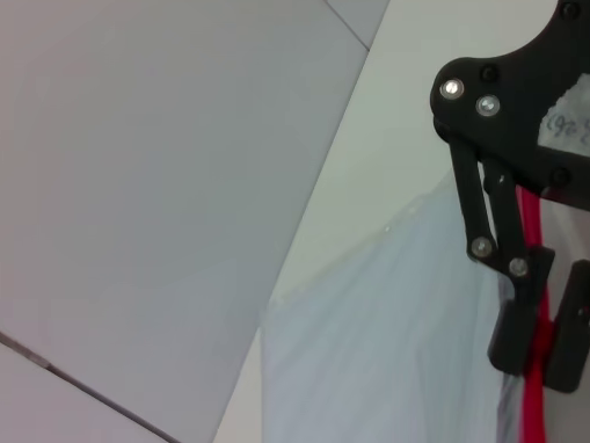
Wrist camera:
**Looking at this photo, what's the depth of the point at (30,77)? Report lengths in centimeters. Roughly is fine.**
Roughly 40 cm from the viewpoint.

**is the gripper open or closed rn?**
Mostly closed, with the red strip between its fingertips.

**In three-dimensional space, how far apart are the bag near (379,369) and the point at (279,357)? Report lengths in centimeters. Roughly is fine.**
Approximately 9 cm.

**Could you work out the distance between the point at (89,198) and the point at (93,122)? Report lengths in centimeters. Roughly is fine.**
Looks like 5 cm.

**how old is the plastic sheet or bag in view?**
Can't tell its age from a photo.

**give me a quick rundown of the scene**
A black gripper with linkage arms is on the right, with a red strip running between its fingertips. Next to it is a pale, translucent plastic sheet or bag. The rest is plain light grey and off-white surfaces with dark seams between some grey panels.

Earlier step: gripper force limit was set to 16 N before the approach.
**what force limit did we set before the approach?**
16 N

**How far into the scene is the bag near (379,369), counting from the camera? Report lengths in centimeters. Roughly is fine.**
Depth: 36 cm.

